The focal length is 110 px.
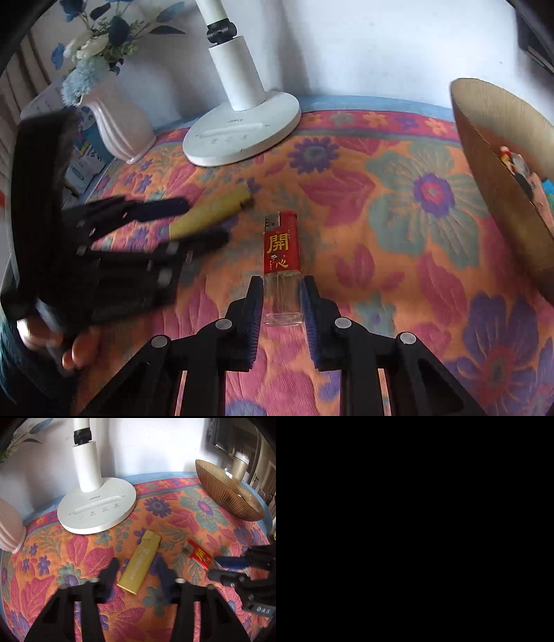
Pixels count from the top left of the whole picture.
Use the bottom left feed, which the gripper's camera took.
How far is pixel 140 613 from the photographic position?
0.289ft

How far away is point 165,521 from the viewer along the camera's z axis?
16.5 cm

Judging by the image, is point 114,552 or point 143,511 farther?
point 143,511

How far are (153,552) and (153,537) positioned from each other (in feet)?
0.066

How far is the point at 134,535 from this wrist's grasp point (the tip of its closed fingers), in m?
0.035

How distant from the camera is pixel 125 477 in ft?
0.877

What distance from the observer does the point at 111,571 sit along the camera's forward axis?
91 mm

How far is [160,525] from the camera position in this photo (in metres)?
0.159

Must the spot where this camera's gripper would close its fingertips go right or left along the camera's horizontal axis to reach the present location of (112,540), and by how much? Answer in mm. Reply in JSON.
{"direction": "left", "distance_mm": 33}

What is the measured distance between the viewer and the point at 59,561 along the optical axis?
114 mm

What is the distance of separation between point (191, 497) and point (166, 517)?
107 millimetres

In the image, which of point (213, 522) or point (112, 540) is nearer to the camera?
point (112, 540)

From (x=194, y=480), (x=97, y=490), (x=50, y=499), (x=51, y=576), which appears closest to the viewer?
(x=51, y=576)

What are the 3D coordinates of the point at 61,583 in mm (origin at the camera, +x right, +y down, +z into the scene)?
(-96, 64, 98)

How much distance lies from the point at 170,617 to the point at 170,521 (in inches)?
5.45

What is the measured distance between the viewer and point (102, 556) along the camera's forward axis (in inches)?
4.97

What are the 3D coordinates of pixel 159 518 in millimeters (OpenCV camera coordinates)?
(37, -24, 168)

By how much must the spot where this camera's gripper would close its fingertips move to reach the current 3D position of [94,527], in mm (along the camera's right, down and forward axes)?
(-57, -42, 6)

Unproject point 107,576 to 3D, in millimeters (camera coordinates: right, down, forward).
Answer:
(-24, 36, 81)

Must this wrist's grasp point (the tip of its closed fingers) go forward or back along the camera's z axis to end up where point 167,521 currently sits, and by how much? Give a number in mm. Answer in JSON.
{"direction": "forward", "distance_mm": 34}

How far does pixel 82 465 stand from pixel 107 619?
22.6 cm

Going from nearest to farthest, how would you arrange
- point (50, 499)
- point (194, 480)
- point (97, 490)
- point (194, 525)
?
point (194, 525), point (97, 490), point (50, 499), point (194, 480)

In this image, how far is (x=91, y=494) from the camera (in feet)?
0.593

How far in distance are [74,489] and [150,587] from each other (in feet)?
0.783

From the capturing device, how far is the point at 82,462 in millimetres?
134

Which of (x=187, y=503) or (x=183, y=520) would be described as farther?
(x=187, y=503)
